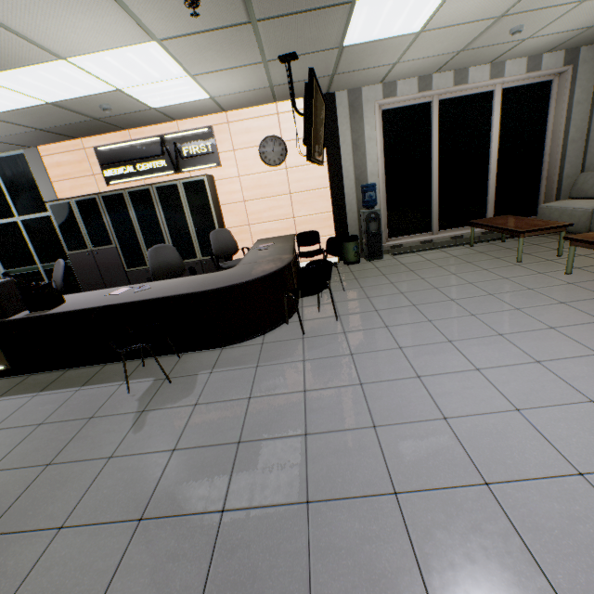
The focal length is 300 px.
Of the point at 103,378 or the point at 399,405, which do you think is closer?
the point at 399,405

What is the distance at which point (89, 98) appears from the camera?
13.5 ft

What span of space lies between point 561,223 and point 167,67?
240 inches

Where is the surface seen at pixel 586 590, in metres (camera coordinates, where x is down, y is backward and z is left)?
(1.18, -1.19, -1.16)

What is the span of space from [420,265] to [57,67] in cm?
573

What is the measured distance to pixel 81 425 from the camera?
8.77 feet

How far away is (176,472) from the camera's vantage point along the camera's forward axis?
2033 mm

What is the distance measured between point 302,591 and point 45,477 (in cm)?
205

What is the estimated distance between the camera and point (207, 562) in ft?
4.90

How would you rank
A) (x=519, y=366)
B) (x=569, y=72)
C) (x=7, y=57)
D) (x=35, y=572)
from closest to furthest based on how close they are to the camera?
(x=35, y=572), (x=519, y=366), (x=7, y=57), (x=569, y=72)

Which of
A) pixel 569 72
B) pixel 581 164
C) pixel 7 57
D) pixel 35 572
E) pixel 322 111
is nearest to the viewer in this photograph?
pixel 35 572

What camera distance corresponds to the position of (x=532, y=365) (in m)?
2.50

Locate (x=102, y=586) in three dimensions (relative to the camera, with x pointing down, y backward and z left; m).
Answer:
(1.43, -1.47, 0.96)

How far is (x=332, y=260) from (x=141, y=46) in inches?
188

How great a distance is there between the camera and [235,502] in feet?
5.81

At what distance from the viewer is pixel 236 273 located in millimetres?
3891

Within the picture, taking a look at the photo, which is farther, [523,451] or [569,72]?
[569,72]

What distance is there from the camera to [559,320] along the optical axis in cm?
307

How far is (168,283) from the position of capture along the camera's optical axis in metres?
3.95

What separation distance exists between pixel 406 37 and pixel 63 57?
4.00m

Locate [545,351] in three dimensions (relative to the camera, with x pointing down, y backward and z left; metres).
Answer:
(0.48, -2.64, -2.21)

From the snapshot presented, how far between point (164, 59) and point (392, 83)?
4.23m
